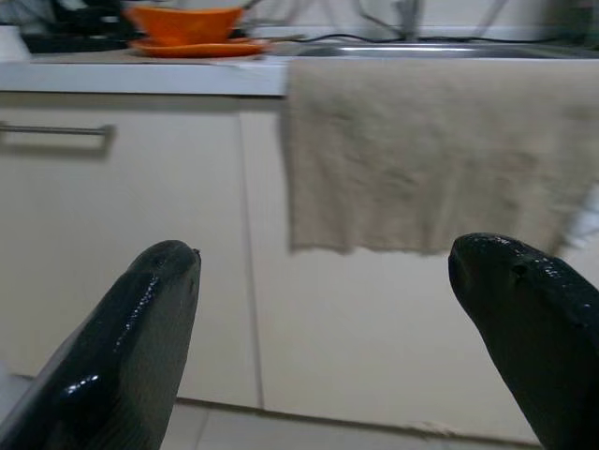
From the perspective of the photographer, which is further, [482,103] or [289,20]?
[289,20]

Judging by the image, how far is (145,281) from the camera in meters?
0.07

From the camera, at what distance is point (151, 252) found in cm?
8.5

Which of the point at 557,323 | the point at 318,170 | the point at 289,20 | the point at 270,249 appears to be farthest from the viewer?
the point at 289,20

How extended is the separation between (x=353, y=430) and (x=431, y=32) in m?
0.96

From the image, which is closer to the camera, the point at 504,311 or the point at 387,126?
the point at 504,311

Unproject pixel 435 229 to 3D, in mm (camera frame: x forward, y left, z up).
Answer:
(531, -201, -15)

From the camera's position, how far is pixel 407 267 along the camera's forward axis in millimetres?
583

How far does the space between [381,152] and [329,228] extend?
14.2cm

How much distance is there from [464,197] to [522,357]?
18.06 inches

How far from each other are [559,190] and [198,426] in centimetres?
85.0

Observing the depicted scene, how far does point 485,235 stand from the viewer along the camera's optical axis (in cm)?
9.2

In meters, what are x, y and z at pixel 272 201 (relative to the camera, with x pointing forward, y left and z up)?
(0.562, 0.033, 0.027)

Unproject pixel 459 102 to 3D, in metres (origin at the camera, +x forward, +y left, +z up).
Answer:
(0.431, -0.191, 0.134)

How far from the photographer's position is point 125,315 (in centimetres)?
6.4

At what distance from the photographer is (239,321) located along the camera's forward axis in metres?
0.70

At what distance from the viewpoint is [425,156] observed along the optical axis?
0.47 metres

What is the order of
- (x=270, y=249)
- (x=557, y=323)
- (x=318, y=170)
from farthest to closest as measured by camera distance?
(x=270, y=249) > (x=318, y=170) > (x=557, y=323)

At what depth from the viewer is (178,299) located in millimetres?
82

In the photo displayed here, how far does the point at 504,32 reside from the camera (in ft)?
2.91

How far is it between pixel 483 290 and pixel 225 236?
54.3 centimetres

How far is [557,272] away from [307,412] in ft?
2.78

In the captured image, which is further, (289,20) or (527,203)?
(289,20)
